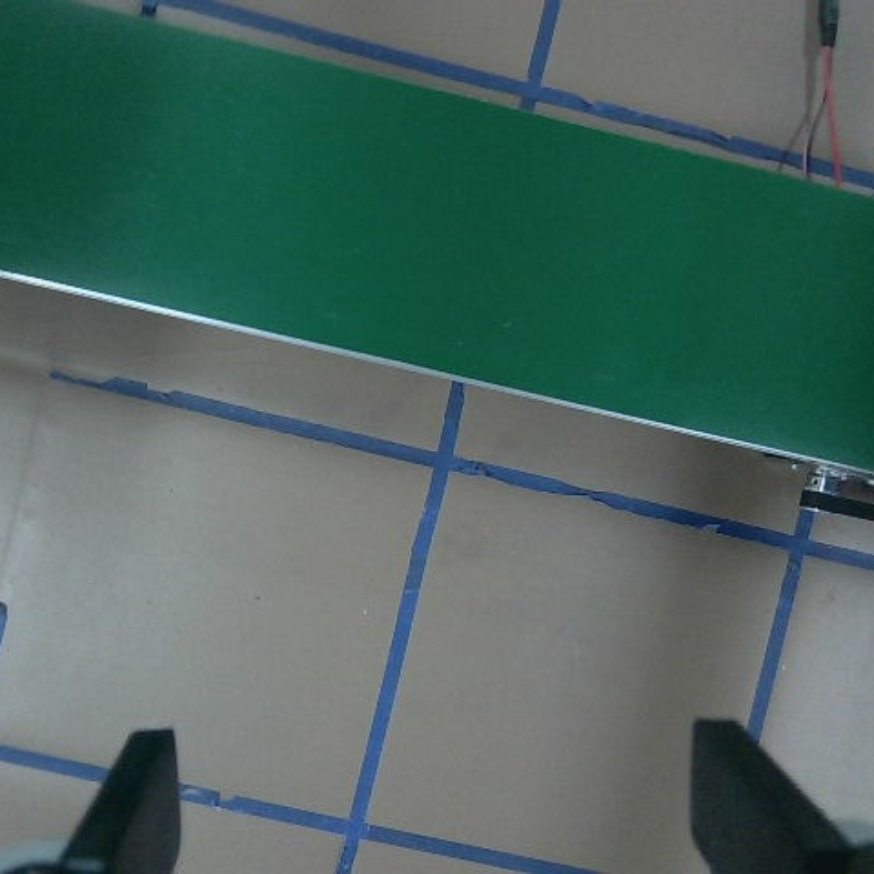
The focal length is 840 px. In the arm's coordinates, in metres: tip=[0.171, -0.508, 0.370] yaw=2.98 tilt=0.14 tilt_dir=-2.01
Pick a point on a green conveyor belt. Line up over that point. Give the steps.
Green conveyor belt: pixel (104, 153)
Where the gripper would land: (366, 552)
Error right in the image ≈ -0.138 m
Error up in the image ≈ 0.223 m
Image right, in the arm's axes = (cos(yaw), sin(yaw)) = (cos(2.98), sin(2.98)) = (-0.987, 0.161)
Image up, in the arm's axes = (-sin(yaw), cos(yaw)) = (-0.161, -0.987)
Move = error right × image right + error up × image up = -0.138 × (-0.987, 0.161) + 0.223 × (-0.161, -0.987) = (0.100, -0.242) m
Target = tip + move = (0.171, -0.508) + (0.100, -0.242) = (0.271, -0.750) m
Length of the move = √(0.100² + (-0.242)²) = 0.262 m
Lined up already (within 0.02 m)? 0.262 ≥ 0.02, so no
